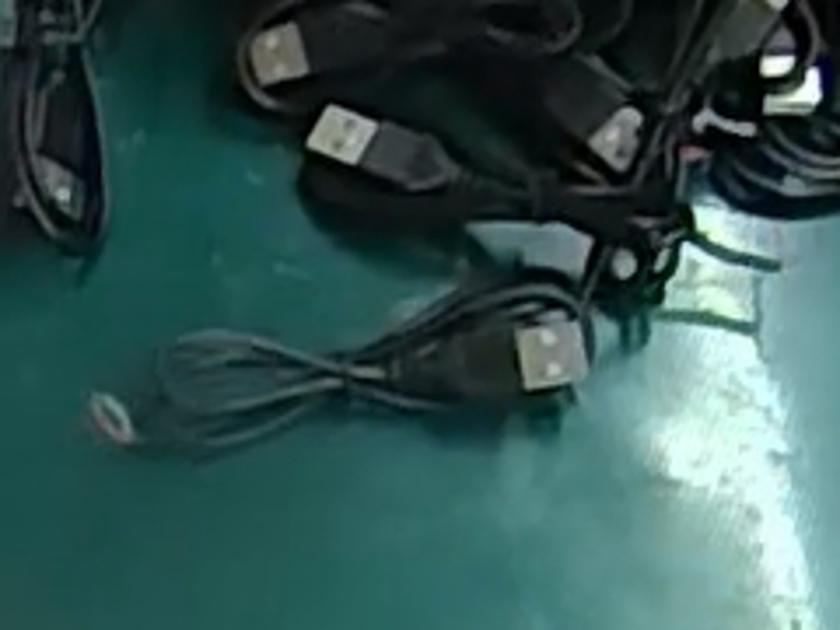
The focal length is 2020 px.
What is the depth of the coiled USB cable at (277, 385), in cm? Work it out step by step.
Edges: (92, 394), (593, 344)
True size ~ 9.9 cm
Apparent size = sqrt((593 - 92)**2 + (394 - 344)**2) = 503 px
Distance = focal length * true size / apparent size = 2020 * 9.9 / 503 = 39.8 cm
